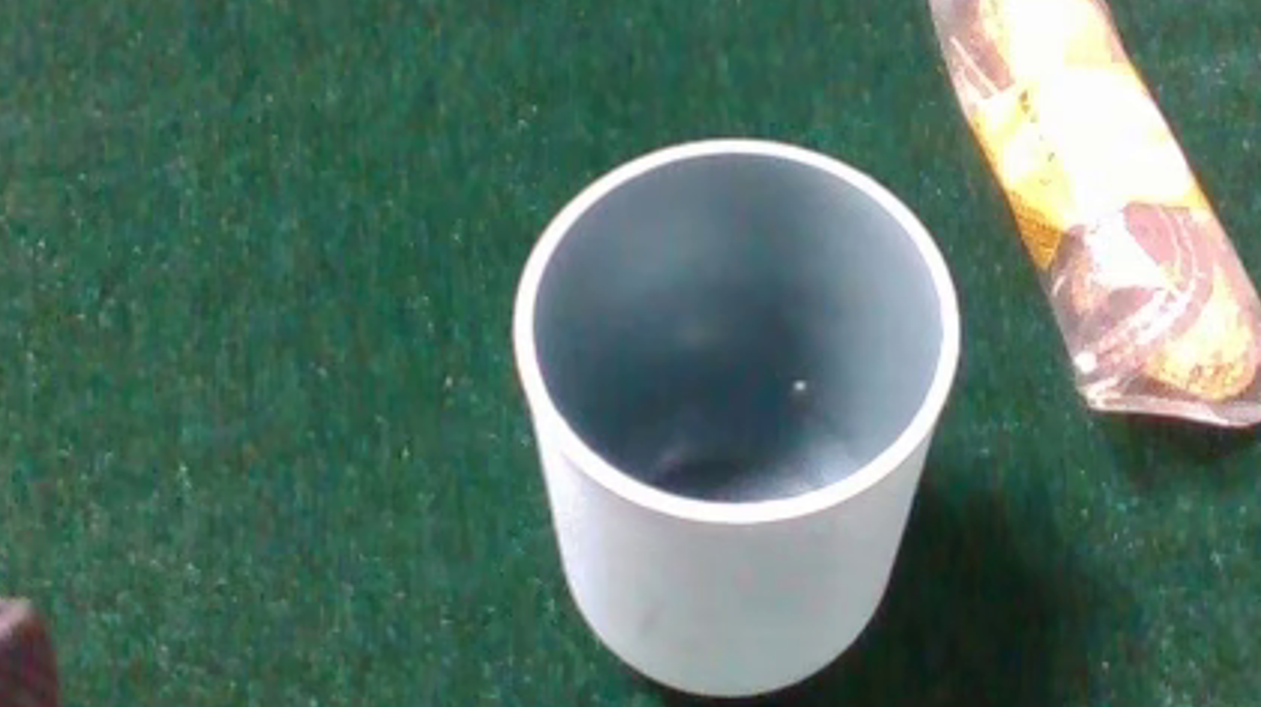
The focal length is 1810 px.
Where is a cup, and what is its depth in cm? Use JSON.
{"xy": [738, 319], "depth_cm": 35.4}
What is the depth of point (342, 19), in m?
0.458
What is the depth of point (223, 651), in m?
0.371
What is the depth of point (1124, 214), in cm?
39.3
